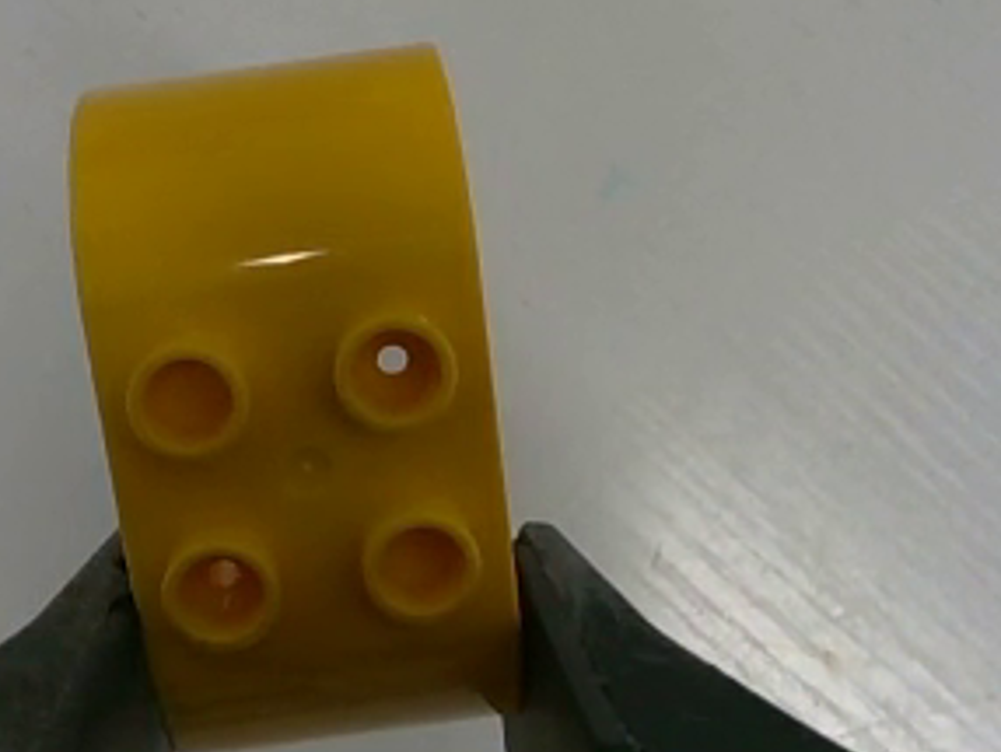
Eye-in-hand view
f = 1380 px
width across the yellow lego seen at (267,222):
1.3 inches
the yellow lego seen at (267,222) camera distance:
4.3 inches
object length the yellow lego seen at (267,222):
2.3 inches
